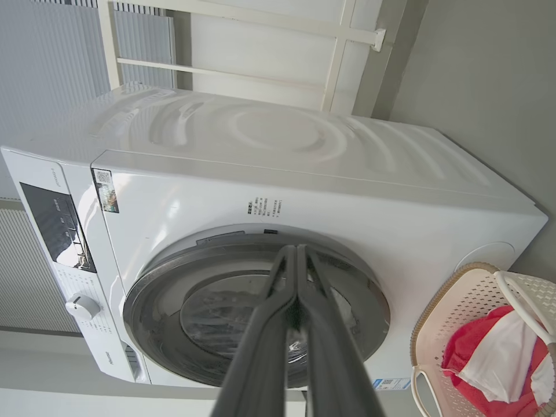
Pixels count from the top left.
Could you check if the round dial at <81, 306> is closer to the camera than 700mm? Yep
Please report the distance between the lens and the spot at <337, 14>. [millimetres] 1049mm
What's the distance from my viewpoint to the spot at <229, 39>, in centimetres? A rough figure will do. 110cm
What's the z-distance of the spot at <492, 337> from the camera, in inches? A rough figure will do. 16in
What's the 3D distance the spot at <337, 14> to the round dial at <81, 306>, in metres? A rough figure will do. 1.20m
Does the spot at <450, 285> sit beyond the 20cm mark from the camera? Yep
